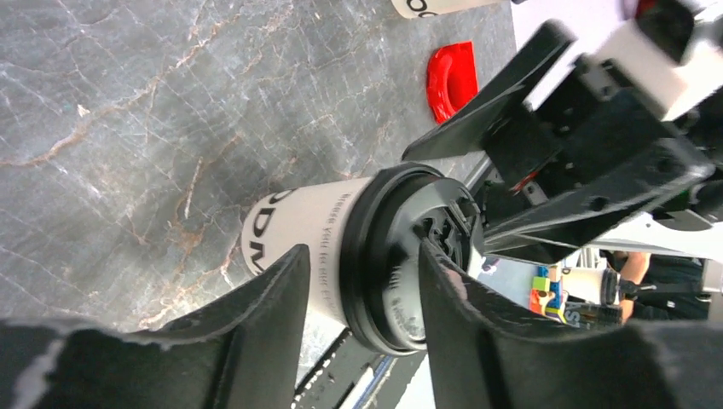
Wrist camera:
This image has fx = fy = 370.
Camera distance of the cup seen at x=362, y=219?
A: 21 centimeters B: 14 centimeters C: 31 centimeters
B
